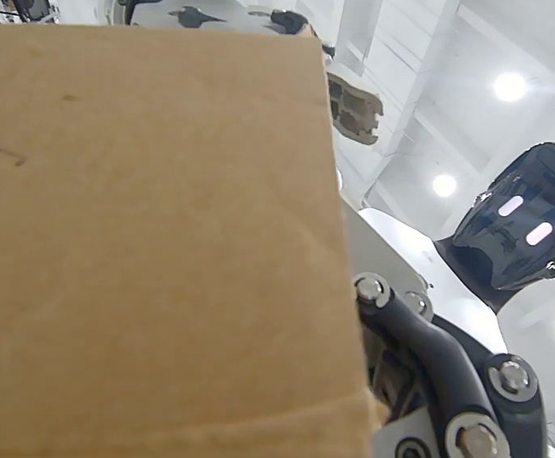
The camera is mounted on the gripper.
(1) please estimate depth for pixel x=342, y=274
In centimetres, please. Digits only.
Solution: 5.5
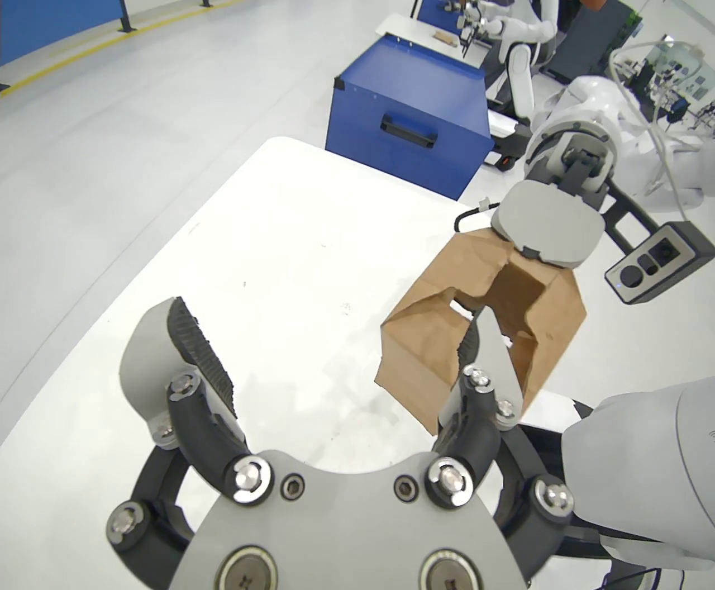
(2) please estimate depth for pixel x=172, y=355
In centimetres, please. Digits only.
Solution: 8.0
